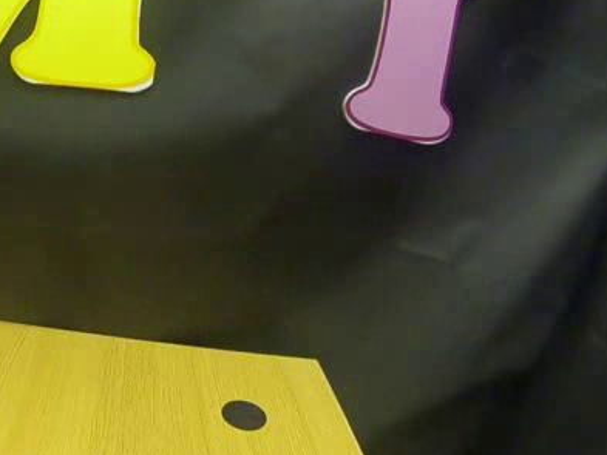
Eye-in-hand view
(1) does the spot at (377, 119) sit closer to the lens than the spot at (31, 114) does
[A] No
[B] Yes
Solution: [A] No
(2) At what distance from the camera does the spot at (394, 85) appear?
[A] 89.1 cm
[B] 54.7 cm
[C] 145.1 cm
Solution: [B] 54.7 cm
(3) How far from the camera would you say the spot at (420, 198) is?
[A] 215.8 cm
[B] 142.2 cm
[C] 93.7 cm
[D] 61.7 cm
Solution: [D] 61.7 cm
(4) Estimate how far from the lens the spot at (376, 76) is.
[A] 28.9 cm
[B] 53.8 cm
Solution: [B] 53.8 cm
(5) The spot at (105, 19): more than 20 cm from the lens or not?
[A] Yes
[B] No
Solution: [A] Yes
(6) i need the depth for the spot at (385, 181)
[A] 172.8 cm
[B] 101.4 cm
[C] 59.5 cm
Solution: [C] 59.5 cm
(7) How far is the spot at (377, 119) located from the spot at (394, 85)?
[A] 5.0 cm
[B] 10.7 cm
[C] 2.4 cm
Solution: [A] 5.0 cm
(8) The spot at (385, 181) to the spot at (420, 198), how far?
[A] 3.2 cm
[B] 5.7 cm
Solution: [B] 5.7 cm
